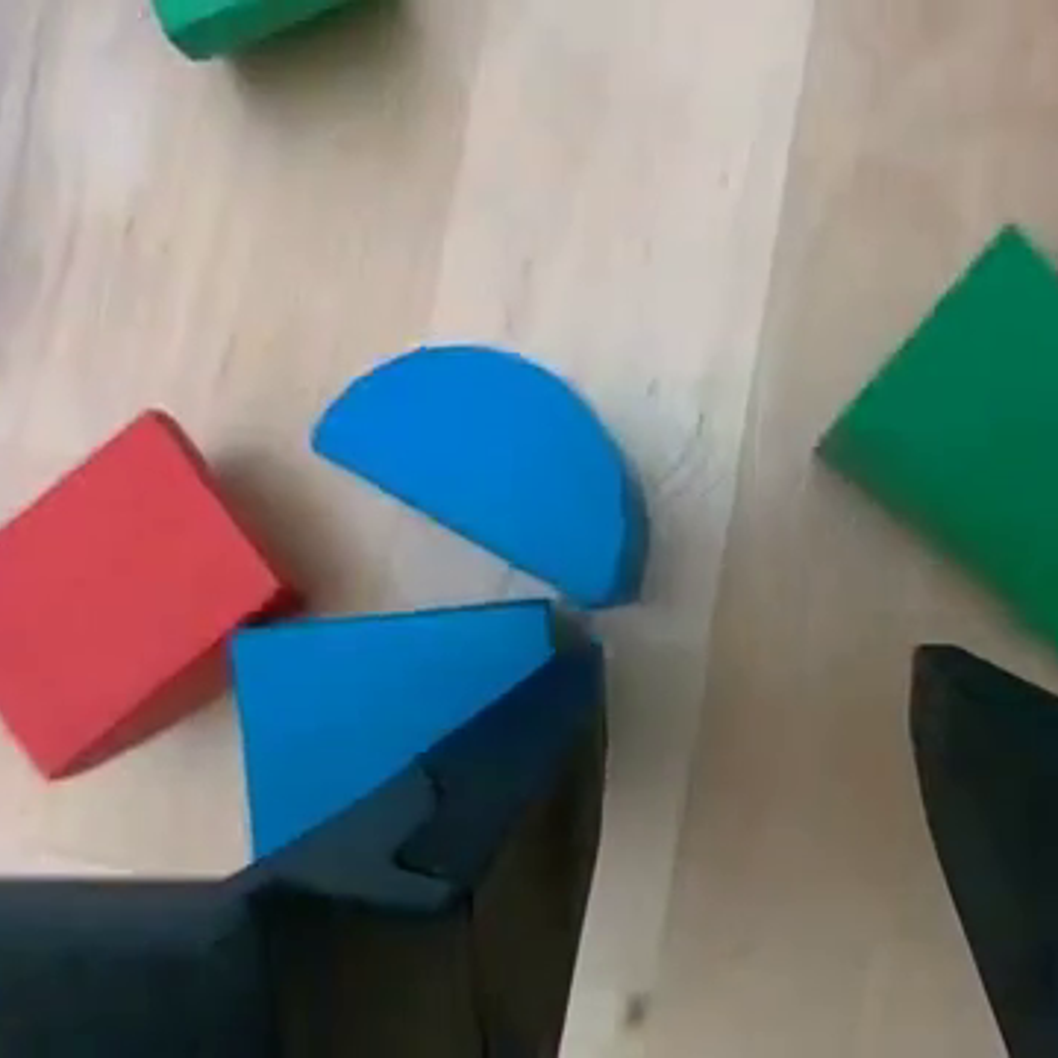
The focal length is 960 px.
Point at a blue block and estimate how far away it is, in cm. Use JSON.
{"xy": [462, 427], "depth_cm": 10.4}
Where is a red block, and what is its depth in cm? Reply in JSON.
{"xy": [89, 612], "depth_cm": 11.3}
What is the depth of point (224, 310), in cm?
13.7
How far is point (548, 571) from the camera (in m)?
0.105
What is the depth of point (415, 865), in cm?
5.9
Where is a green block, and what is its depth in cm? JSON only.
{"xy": [1003, 436], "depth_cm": 10.7}
